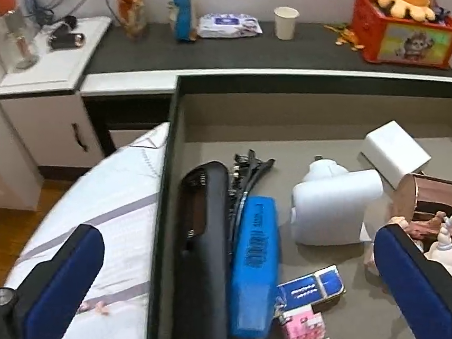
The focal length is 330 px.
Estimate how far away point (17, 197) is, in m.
0.925
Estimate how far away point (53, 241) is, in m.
0.211
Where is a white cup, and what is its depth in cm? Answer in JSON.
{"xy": [286, 15], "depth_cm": 93.7}
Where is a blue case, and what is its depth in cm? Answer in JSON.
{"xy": [257, 251], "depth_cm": 18.6}
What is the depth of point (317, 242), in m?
0.199
